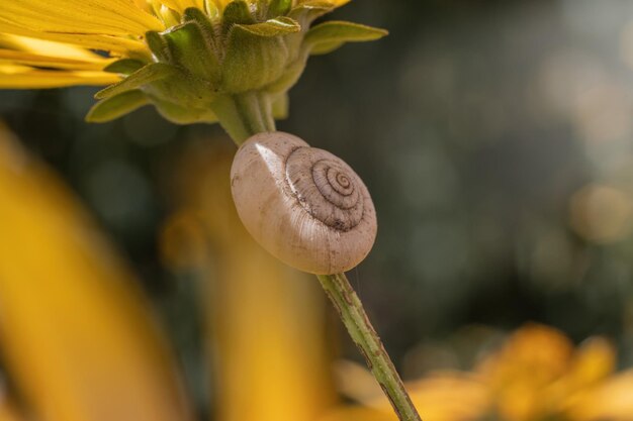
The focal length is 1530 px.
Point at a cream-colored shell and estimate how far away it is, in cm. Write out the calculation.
Pixel: (302, 204)
Opposite edges: (240, 148), (364, 257)
Apparent size = sqrt((364 - 240)^2 + (257 - 148)^2) = 165 px
Actual size ≈ 1.2 cm
Distance from the camera = focal length * actual size / apparent size = 1530 * 1.2 / 165 = 11.1 cm
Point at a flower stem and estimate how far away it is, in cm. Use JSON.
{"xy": [244, 114], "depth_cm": 12.8}
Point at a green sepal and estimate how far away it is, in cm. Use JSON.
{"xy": [339, 35], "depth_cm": 13.2}
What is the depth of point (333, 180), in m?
0.11
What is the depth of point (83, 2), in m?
0.12
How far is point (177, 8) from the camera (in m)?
0.13
